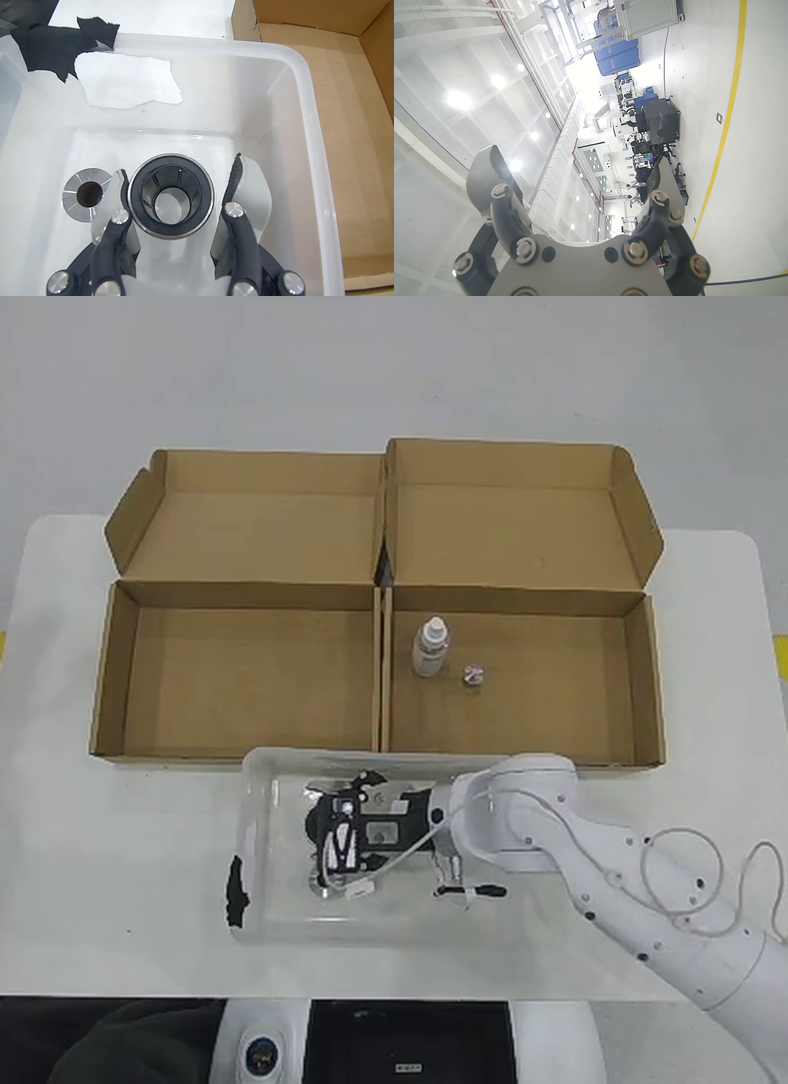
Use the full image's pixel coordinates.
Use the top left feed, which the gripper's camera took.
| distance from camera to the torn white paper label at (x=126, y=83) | 14 centimetres |
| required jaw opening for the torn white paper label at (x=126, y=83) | 7 centimetres |
